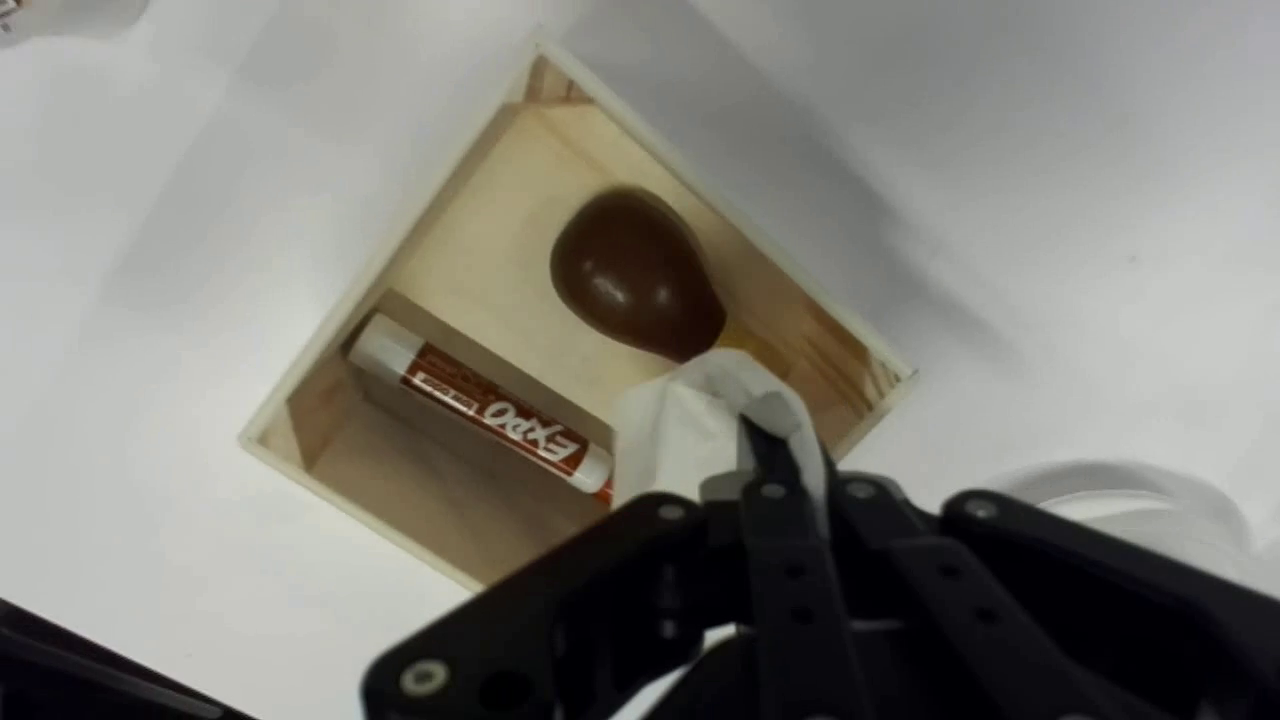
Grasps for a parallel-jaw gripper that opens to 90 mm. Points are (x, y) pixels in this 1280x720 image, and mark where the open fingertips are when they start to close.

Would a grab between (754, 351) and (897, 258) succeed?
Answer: Yes

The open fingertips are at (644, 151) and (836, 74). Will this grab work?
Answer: No

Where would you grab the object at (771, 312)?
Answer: [[781, 244], [874, 466]]

